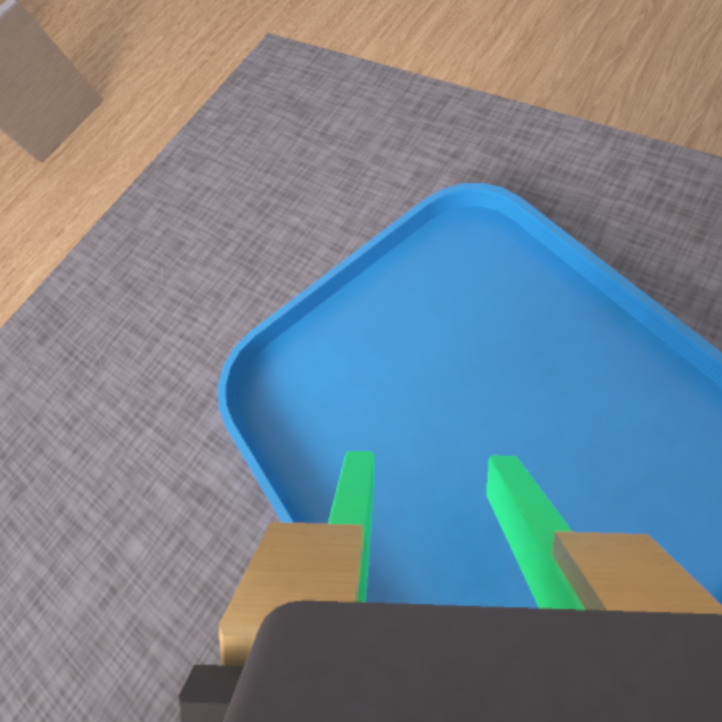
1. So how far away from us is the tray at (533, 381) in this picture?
24.8 cm
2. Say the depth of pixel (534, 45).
122.1 cm
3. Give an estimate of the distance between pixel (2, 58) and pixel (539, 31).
160.6 cm
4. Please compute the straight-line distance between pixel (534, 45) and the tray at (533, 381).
141.6 cm
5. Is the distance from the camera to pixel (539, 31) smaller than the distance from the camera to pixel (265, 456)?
No
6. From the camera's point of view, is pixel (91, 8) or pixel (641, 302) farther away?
Pixel (91, 8)
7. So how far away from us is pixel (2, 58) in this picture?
133.0 cm
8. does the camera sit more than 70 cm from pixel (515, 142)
No
